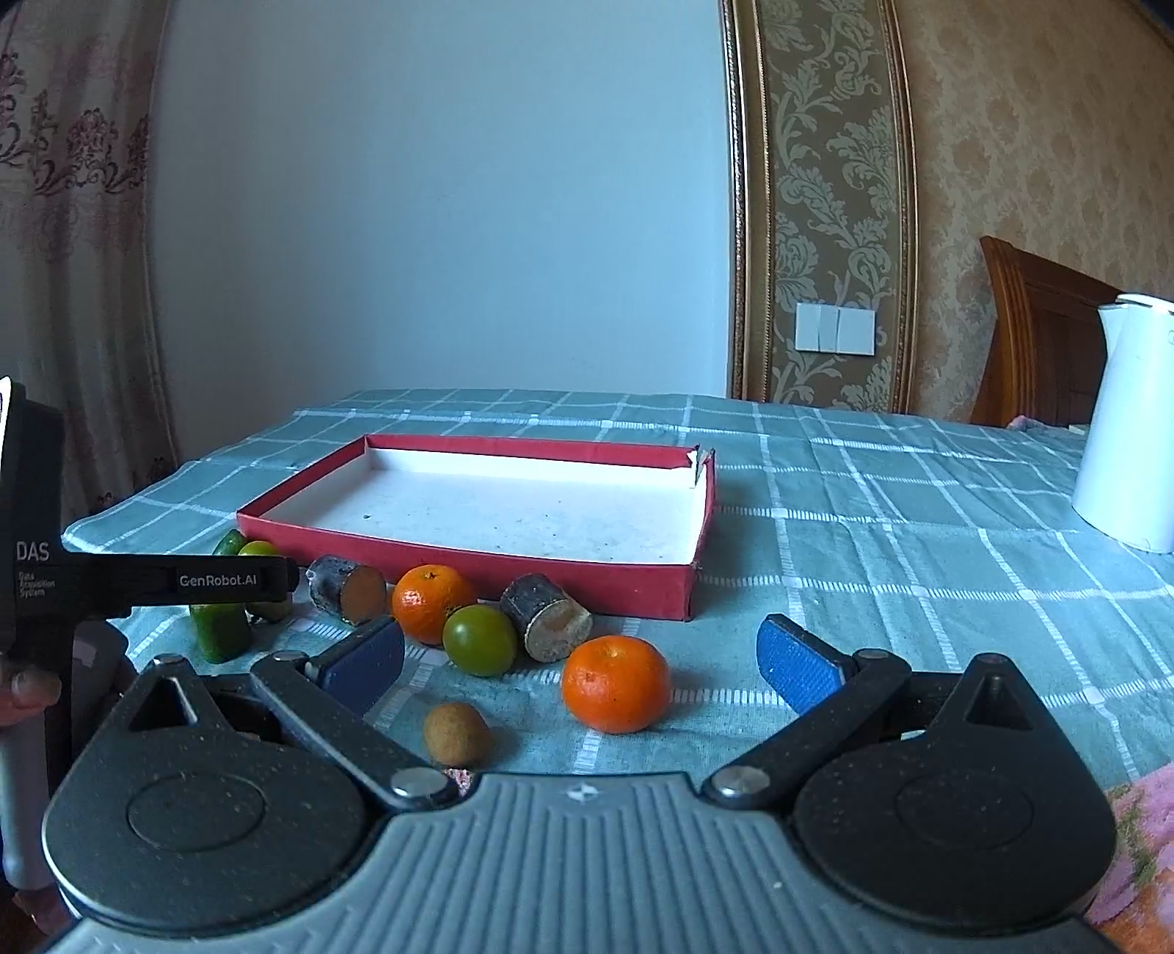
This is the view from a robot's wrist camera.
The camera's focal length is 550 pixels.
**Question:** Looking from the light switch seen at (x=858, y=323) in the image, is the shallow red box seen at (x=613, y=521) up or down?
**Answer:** down

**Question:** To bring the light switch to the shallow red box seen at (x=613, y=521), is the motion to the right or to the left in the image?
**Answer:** left

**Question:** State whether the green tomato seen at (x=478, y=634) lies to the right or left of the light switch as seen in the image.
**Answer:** left

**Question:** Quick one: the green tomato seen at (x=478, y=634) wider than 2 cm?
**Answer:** Yep

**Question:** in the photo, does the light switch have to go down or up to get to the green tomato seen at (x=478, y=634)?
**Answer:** down

